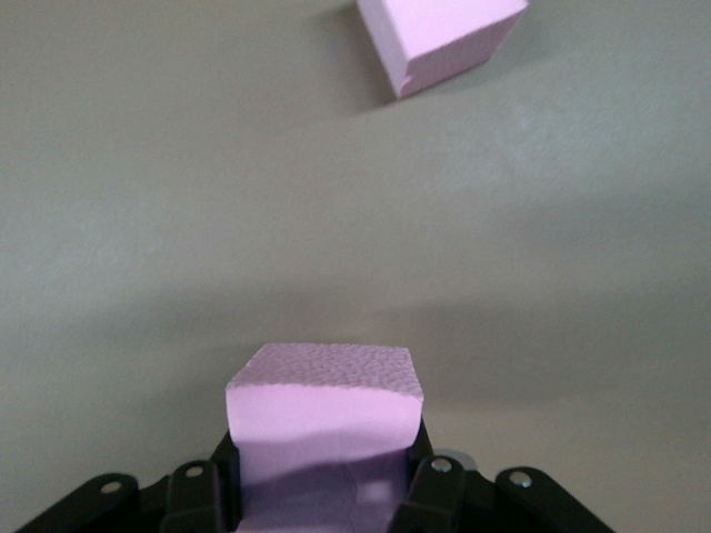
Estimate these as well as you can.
### Estimate the distance from the camera to point (492, 209).
~262 millimeters

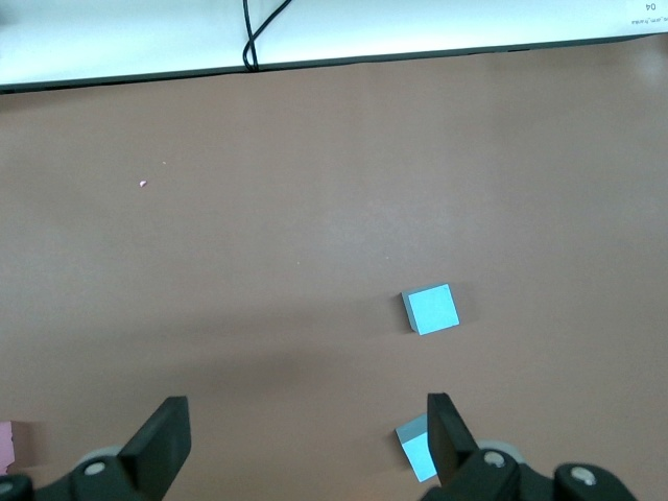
### Estimate the distance from the camera to point (618, 237).
~630 millimeters

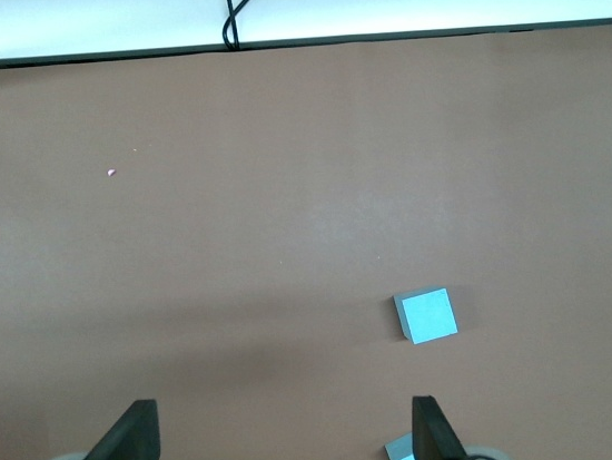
### Estimate the distance from the camera to point (357, 287).
~601 millimeters

